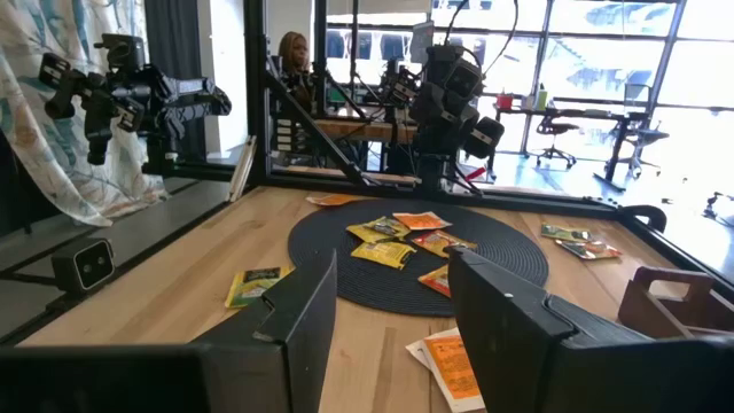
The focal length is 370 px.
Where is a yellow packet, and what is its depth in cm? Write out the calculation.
Location: (385, 252)
Edge pixels: (361, 245), (407, 258)
Size in the image = sqrt((407 - 361)^2 + (258 - 245)^2) = 48 px
Actual size: about 7.0 cm
Distance = focal length * actual size / size in the image = 370 * 7.0 / 48 = 54.0 cm
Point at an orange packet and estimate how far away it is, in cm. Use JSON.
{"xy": [419, 221], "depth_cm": 63.4}
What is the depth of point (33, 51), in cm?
214.1
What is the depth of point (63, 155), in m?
2.467
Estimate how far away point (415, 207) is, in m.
0.718
